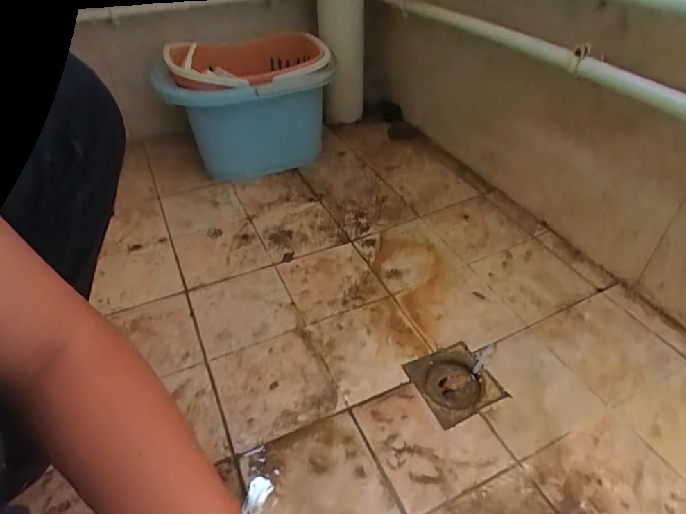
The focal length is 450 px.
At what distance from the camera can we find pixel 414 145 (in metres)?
1.045

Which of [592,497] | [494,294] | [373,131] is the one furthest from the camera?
[373,131]

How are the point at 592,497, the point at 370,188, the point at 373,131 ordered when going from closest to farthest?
the point at 592,497 < the point at 370,188 < the point at 373,131

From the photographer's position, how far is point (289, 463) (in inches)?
20.85

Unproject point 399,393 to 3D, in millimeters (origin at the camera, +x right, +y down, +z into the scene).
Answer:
(75, 182, 596)

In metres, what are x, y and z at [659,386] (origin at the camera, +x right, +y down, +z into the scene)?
(0.408, 0.168, 0.578)

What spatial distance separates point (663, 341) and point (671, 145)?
0.896 feet

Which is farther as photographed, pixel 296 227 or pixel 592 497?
pixel 296 227

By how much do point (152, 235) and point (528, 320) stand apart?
2.155ft

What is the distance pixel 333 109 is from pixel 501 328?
2.396 feet

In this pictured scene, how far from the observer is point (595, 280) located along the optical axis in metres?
0.723

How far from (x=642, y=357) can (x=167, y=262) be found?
0.737 meters

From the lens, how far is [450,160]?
964 millimetres

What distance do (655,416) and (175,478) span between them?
1.832ft

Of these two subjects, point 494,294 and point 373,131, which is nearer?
point 494,294

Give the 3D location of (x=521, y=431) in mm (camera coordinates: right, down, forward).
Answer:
(221, 217, 556)

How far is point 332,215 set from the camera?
2.876 feet

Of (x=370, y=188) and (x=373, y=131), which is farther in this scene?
(x=373, y=131)

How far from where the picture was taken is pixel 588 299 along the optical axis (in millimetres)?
698

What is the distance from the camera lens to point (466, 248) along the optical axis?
31.82 inches

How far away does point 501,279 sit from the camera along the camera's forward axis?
73.6 cm

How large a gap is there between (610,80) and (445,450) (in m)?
0.499

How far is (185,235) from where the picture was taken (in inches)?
32.16
